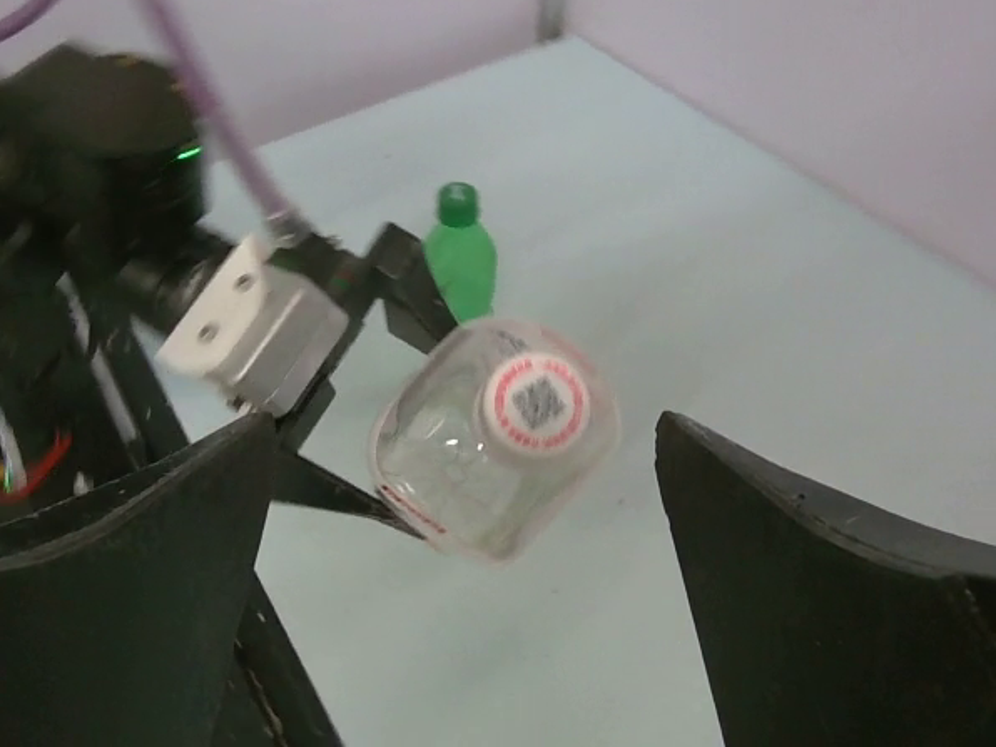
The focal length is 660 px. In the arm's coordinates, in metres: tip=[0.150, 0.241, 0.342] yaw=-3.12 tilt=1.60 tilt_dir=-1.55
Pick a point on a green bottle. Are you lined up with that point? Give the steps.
Green bottle: at (458, 246)
Where the gripper would land, going straight down: (487, 728)
Offset right in the picture ≈ -0.015 m
Offset up in the picture ≈ 0.290 m
Picture right, in the arm's axes = (cos(yaw), sin(yaw)) = (cos(-3.12), sin(-3.12)) = (-1.000, -0.022)
Picture up, in the arm's axes = (-sin(yaw), cos(yaw)) = (0.022, -1.000)
Move = offset right * picture right + offset up * picture up = -0.015 * (-1.000, -0.022) + 0.290 * (0.022, -1.000) = (0.021, -0.290) m
New position = tip + move = (0.150, 0.241) + (0.021, -0.290) = (0.171, -0.049) m
Length of the move = sqrt(0.021^2 + (-0.290)^2) = 0.291 m
Lined up (within 0.02 m)? 0.291 >= 0.02, so no
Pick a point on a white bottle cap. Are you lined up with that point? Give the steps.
White bottle cap: at (537, 400)
Where the gripper would land, going straight down: (487, 728)
Offset right in the picture ≈ 0.018 m
Offset up in the picture ≈ 0.021 m
Picture right, in the arm's axes = (cos(yaw), sin(yaw)) = (cos(-3.12), sin(-3.12)) = (-1.000, -0.022)
Picture up, in the arm's axes = (-sin(yaw), cos(yaw)) = (0.022, -1.000)
Move = offset right * picture right + offset up * picture up = 0.018 * (-1.000, -0.022) + 0.021 * (0.022, -1.000) = (-0.018, -0.021) m
New position = tip + move = (0.150, 0.241) + (-0.018, -0.021) = (0.132, 0.220) m
Length of the move = sqrt((-0.018)^2 + (-0.021)^2) = 0.028 m
Lined up (within 0.02 m)? 0.028 >= 0.02, so no
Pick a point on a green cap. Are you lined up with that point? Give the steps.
Green cap: at (458, 199)
Where the gripper would land, going straight down: (487, 728)
Offset right in the picture ≈ -0.014 m
Offset up in the picture ≈ 0.299 m
Picture right, in the arm's axes = (cos(yaw), sin(yaw)) = (cos(-3.12), sin(-3.12)) = (-1.000, -0.022)
Picture up, in the arm's axes = (-sin(yaw), cos(yaw)) = (0.022, -1.000)
Move = offset right * picture right + offset up * picture up = -0.014 * (-1.000, -0.022) + 0.299 * (0.022, -1.000) = (0.021, -0.299) m
New position = tip + move = (0.150, 0.241) + (0.021, -0.299) = (0.171, -0.058) m
Length of the move = sqrt(0.021^2 + (-0.299)^2) = 0.300 m
Lined up (within 0.02 m)? 0.300 >= 0.02, so no
